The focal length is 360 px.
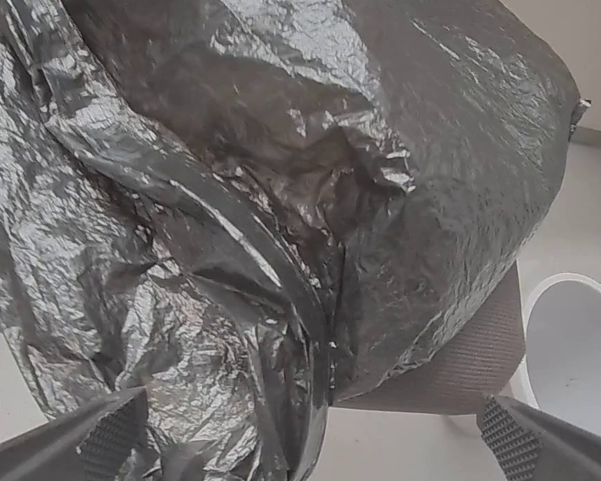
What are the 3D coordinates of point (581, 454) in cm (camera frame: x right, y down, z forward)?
(5.5, 4.3, 5.4)

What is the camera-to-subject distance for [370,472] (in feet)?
1.608

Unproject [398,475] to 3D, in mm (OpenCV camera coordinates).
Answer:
(150, 364, 491)

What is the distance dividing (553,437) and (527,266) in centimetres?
77.8

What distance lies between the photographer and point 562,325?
1.561 feet

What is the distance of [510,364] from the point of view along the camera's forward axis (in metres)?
0.146

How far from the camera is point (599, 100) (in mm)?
696

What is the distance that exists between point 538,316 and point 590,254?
0.443 meters

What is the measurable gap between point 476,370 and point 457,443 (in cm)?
51.0

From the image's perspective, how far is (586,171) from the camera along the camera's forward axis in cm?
87.6

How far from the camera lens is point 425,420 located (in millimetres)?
539

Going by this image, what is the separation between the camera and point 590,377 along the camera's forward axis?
430 millimetres

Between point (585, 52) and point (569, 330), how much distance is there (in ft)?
1.890

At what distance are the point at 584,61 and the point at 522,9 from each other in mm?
237

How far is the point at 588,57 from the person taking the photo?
0.585m

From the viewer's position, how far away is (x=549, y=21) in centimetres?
52.4

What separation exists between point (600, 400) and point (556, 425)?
0.522 meters

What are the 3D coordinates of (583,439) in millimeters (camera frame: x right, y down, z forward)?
(58, 42, 57)
